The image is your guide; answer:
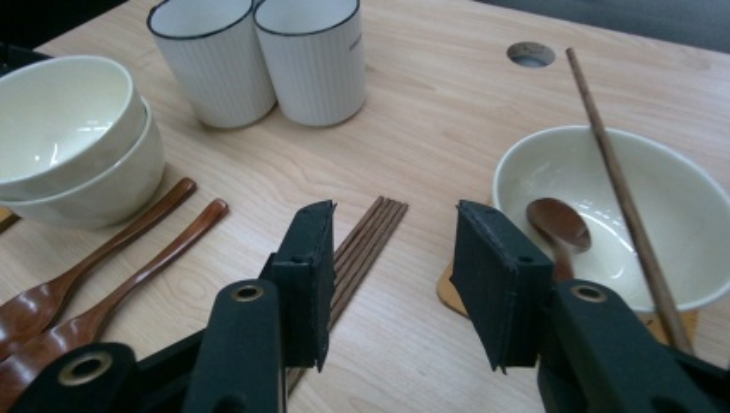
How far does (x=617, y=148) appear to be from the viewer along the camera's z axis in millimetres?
231

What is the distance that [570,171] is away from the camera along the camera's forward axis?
249 mm

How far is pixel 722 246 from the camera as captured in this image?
0.187m

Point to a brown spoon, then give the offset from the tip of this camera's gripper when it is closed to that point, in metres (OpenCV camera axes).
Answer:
[556,222], offset (0.115, 0.004, 0.127)

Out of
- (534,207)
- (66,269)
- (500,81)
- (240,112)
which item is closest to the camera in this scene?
(534,207)

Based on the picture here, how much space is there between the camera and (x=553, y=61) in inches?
15.31

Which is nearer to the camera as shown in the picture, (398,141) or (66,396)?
(66,396)

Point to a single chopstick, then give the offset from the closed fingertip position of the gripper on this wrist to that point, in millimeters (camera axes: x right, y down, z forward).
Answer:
(617, 162), offset (151, -34, 122)

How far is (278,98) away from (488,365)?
0.274 metres

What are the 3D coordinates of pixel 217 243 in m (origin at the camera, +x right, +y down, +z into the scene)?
(-0.110, 0.028, 0.282)

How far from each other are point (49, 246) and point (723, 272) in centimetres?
43.3

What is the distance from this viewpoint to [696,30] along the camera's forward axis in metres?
1.401

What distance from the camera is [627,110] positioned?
33.7 centimetres

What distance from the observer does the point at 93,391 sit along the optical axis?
0.050m

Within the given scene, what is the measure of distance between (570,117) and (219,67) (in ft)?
1.011

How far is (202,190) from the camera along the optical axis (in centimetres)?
31.5

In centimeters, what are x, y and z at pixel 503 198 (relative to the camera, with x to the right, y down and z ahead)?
(8.3, -0.4, 22.2)

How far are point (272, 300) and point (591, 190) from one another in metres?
0.251

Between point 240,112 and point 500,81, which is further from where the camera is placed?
point 500,81
